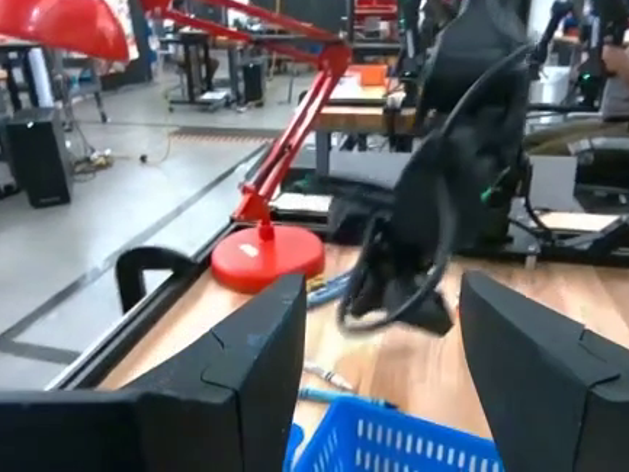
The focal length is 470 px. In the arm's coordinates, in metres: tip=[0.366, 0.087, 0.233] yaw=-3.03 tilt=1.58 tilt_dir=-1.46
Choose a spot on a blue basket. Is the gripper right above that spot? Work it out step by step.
Blue basket: at (382, 448)
Spot straight below the gripper: below the image
Error right in the image: about 0.015 m
Error up in the image: about 0.157 m
Image right, in the arm's axes = (cos(yaw), sin(yaw)) = (cos(-3.03), sin(-3.03)) = (-0.994, -0.111)
Image up, in the arm's axes = (-sin(yaw), cos(yaw)) = (0.111, -0.994)
Move = error right * image right + error up * image up = 0.015 * (-0.994, -0.111) + 0.157 * (0.111, -0.994) = (0.003, -0.158) m
Goal = tip + move = (0.366, 0.087) + (0.003, -0.158) = (0.369, -0.071) m
Length of the move = sqrt(0.003^2 + (-0.158)^2) = 0.158 m
Lined up (within 0.02 m)? 0.158 >= 0.02, so no
